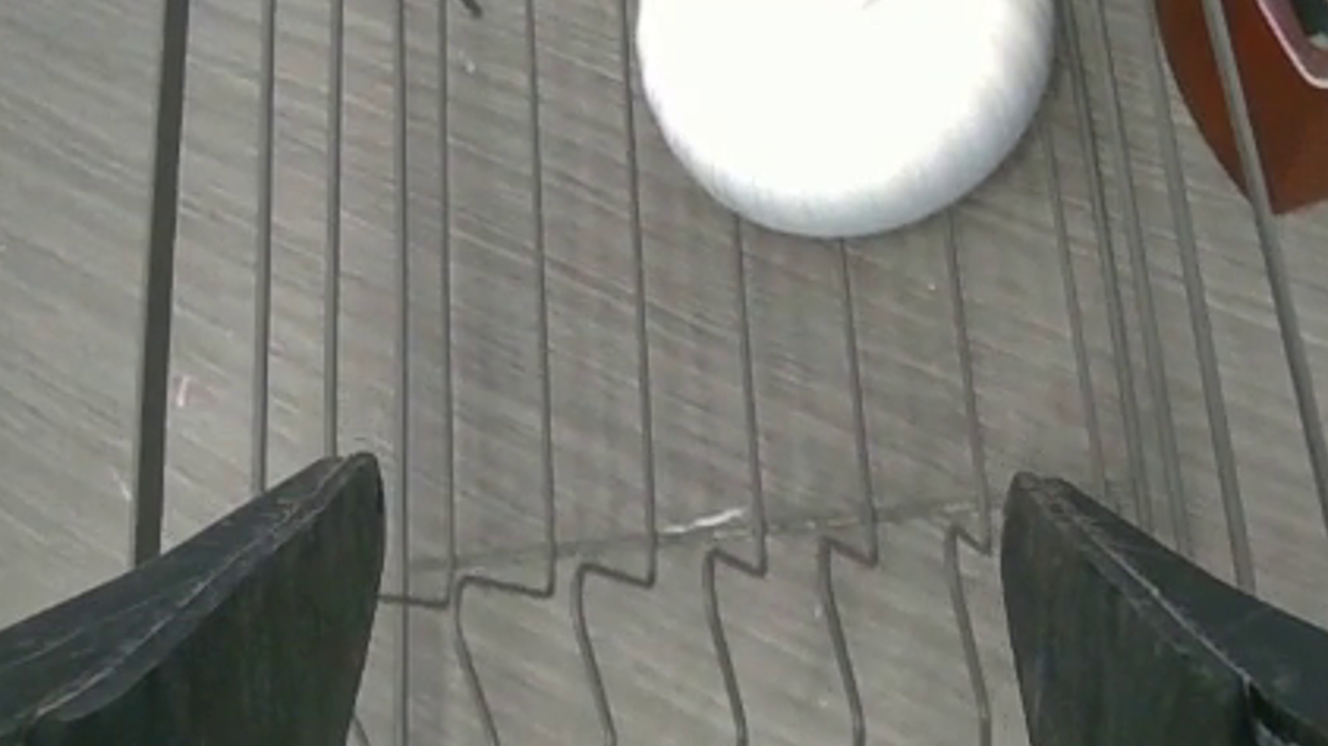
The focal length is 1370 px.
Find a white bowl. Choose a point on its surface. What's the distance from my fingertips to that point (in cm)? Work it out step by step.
Where the fingertips would meet: pixel (681, 499), depth ≈ 14.9 cm
White bowl: pixel (844, 1), depth ≈ 33.5 cm
Ahead = object depth - fingertip depth = 33.5 - 14.9 = 18.6 cm
Right of the fingertips ≈ 3.6 cm
Down from the fingertips ≈ -10.1 cm
Straight-line distance = sqrt(ahead^2 + right^2 + down^2) = sqrt(18.6^2 + 3.6^2 + (-10.1)^2) = 21.5 cm
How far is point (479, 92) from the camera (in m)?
0.46
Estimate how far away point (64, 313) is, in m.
0.47
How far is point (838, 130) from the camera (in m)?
0.35
